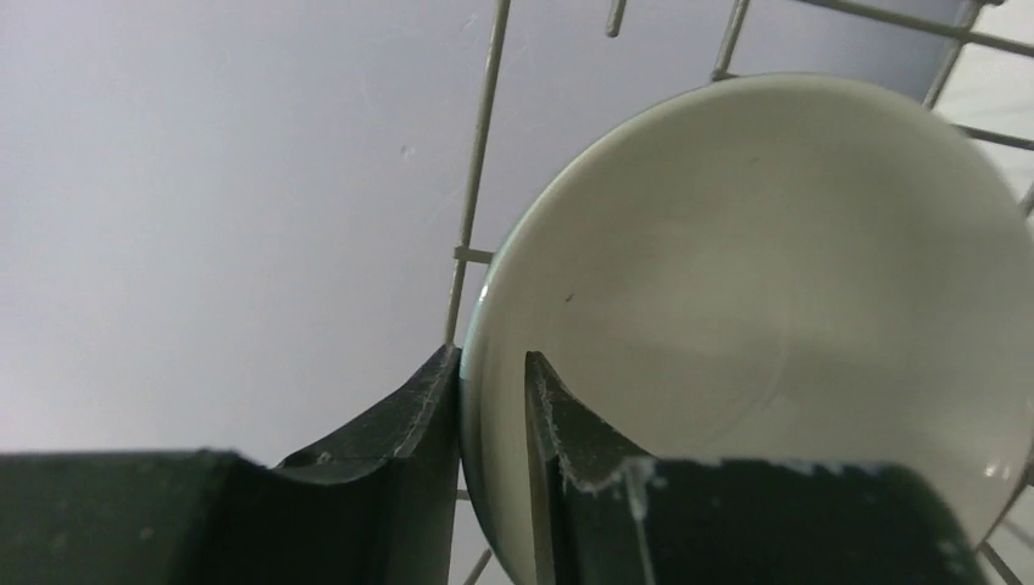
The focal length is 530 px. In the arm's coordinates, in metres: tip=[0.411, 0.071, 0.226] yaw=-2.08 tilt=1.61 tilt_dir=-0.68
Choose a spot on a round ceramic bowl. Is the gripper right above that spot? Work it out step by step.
Round ceramic bowl: pixel (756, 305)
Going straight down, the gripper lands at: (913, 433)
Offset right in the image ≈ 0.014 m (measured parallel to the ground, though from here the point appears left of the landing spot)
Offset up in the image ≈ 0.033 m
Image right, in the arm's axes = (cos(yaw), sin(yaw)) = (cos(-2.08), sin(-2.08)) = (-0.487, -0.873)
Image up, in the arm's axes = (-sin(yaw), cos(yaw)) = (0.873, -0.487)
Move = offset right × image right + offset up × image up = 0.014 × (-0.487, -0.873) + 0.033 × (0.873, -0.487) = (0.022, -0.028) m
Goal = tip + move = (0.411, 0.071) + (0.022, -0.028) = (0.433, 0.043) m
Length of the move = √(0.022² + (-0.028)²) = 0.036 m
Lined up (within 0.02 m)? 0.036 ≥ 0.02, so no
